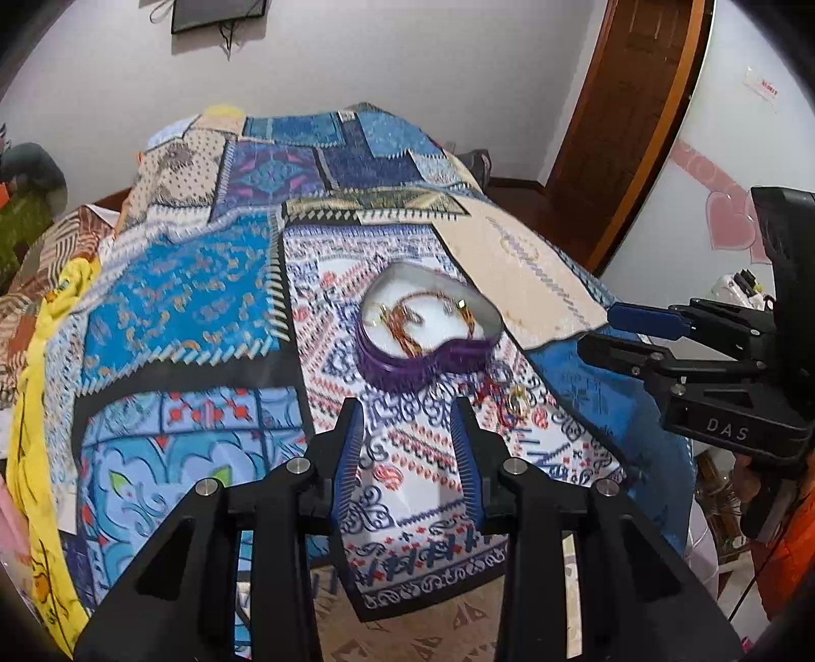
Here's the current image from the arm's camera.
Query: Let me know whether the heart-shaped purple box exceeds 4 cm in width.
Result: Yes
